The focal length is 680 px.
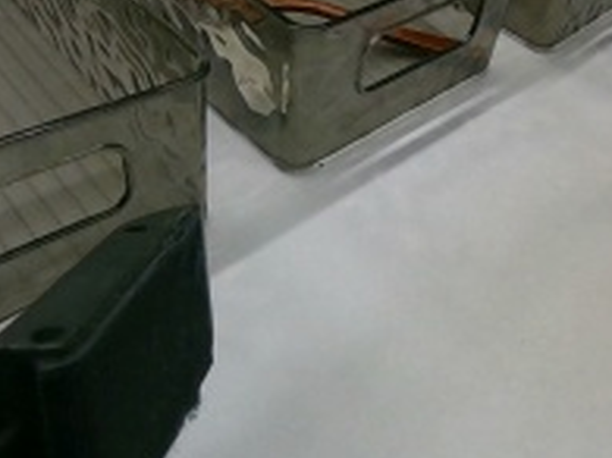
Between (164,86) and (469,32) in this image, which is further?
(469,32)

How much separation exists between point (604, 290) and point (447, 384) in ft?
0.28

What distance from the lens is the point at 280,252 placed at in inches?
10.87

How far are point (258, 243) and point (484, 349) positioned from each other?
9.8 centimetres

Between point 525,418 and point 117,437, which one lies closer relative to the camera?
point 117,437

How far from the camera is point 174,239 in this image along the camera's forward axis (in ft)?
0.30

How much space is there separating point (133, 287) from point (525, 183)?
0.871 feet

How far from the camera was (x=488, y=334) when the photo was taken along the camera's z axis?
257 mm

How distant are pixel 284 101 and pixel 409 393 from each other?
4.90 inches

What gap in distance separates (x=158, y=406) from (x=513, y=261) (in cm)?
22.2

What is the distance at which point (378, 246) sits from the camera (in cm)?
28.2

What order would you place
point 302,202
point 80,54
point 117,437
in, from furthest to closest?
point 80,54 > point 302,202 > point 117,437

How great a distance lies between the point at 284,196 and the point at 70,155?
10.2cm

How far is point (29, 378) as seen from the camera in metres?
0.07

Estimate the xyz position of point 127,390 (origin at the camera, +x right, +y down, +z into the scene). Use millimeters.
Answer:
(-19, 17, 78)

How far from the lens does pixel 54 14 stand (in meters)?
0.33

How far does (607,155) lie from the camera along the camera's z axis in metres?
0.33

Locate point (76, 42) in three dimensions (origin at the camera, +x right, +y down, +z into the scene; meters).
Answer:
(-0.102, -0.085, 0.320)

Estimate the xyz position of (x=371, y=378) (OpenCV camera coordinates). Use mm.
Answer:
(24, 53, 242)

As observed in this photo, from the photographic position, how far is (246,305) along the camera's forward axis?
0.26 metres

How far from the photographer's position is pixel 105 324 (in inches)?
2.92

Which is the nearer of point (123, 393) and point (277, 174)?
point (123, 393)

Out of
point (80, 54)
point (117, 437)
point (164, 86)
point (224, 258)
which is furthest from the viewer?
point (80, 54)
